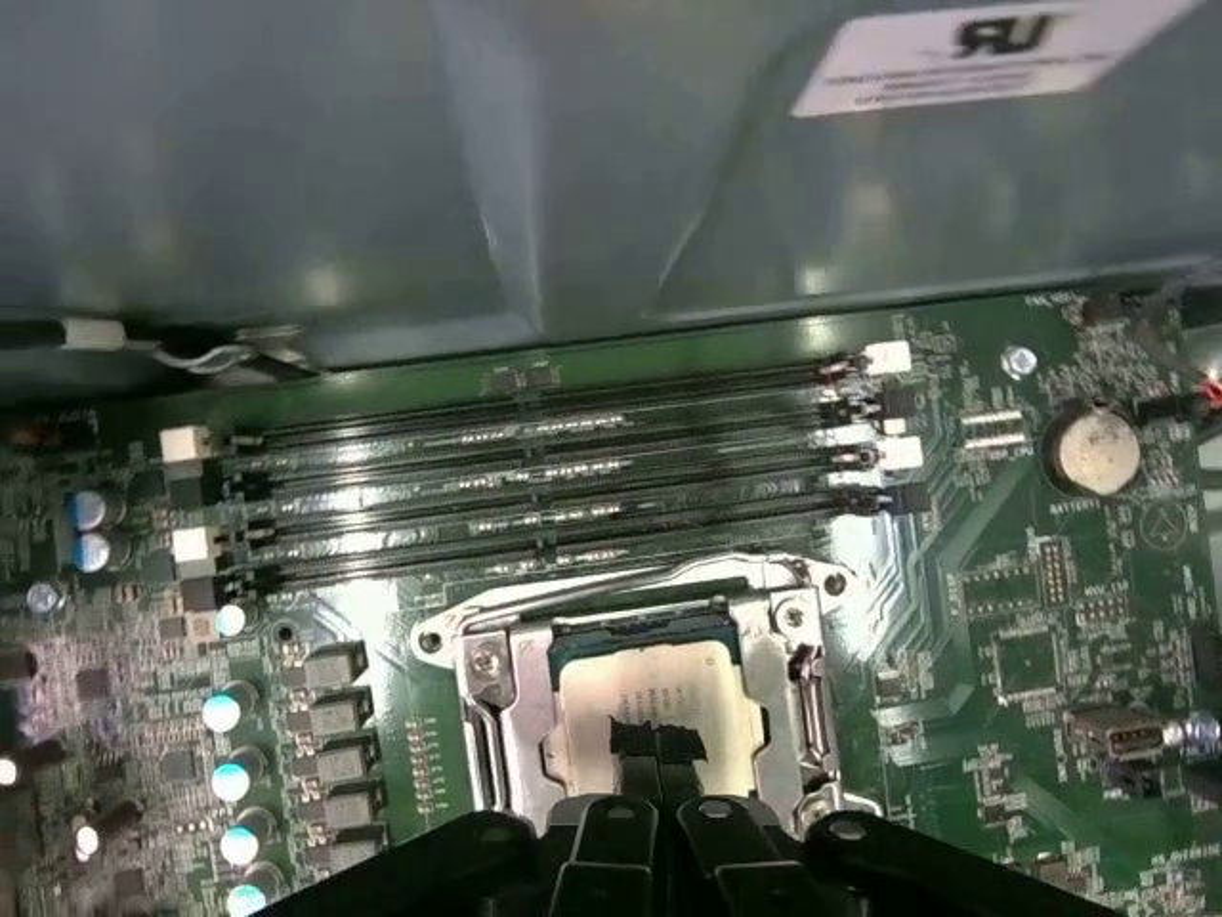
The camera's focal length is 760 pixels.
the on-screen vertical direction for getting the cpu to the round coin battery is up
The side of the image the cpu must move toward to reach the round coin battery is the right.
